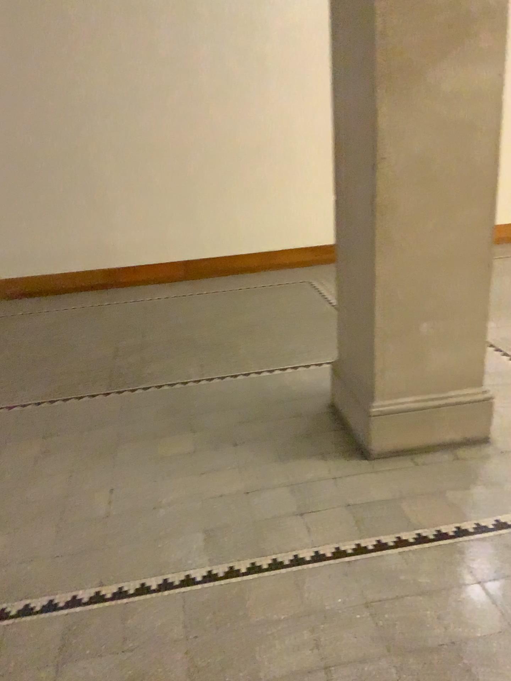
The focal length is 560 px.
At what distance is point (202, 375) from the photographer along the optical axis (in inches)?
147

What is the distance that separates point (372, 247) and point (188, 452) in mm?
1358

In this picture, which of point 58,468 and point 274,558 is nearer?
point 274,558

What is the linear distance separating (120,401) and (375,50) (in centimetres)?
237

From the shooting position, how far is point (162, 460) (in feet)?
9.17

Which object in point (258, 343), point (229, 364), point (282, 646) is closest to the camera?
point (282, 646)

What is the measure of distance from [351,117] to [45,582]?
2.18 meters

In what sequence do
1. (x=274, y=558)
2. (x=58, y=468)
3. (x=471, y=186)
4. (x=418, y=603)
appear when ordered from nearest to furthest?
(x=418, y=603), (x=274, y=558), (x=471, y=186), (x=58, y=468)

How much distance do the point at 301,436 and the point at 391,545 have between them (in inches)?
34.8

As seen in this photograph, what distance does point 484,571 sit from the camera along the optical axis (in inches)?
77.3

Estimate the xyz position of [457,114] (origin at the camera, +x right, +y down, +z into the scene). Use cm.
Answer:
(81, -87, 223)

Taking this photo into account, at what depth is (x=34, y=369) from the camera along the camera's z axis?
403cm

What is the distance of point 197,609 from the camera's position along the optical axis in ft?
6.25

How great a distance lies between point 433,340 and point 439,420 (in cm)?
40

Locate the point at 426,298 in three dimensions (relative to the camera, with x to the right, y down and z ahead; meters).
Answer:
(0.75, -0.15, 2.48)

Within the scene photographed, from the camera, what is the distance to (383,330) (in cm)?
250

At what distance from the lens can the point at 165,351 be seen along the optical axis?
4.20m

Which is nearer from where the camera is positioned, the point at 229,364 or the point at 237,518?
the point at 237,518

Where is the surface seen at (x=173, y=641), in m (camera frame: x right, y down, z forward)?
(-0.26, 0.98, 1.79)

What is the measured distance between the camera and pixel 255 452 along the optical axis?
2.81 metres

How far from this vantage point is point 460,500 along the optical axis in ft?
7.65

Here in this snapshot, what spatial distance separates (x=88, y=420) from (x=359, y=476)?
160cm

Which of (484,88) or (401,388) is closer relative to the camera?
(484,88)
